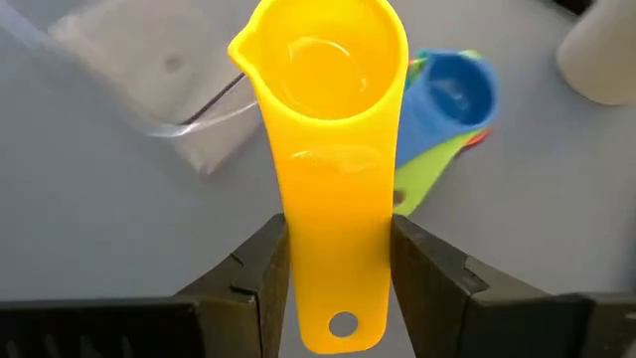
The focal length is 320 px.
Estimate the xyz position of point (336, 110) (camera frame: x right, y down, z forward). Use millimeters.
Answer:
(6, -22, 105)

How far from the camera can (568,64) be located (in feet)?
1.139

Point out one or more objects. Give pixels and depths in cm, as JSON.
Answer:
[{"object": "yellow cup", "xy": [326, 99], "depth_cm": 10.3}]

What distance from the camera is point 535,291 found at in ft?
0.204

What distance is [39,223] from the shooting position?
235mm

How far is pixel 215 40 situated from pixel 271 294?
299 mm

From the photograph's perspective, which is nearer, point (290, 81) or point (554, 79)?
point (290, 81)

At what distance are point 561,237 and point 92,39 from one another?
18.02 inches

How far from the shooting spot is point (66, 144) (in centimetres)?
25.7

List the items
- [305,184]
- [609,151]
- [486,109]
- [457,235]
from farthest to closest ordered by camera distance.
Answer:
1. [609,151]
2. [457,235]
3. [486,109]
4. [305,184]

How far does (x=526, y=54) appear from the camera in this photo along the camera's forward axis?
360 millimetres

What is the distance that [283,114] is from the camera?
0.273ft

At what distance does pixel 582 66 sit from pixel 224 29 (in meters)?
0.367

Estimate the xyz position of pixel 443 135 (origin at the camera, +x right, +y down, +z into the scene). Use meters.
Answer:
(0.086, -0.030, 0.221)

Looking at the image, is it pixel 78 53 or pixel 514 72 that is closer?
pixel 78 53

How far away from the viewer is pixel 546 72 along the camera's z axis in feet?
1.164

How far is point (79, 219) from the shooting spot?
23.9 centimetres
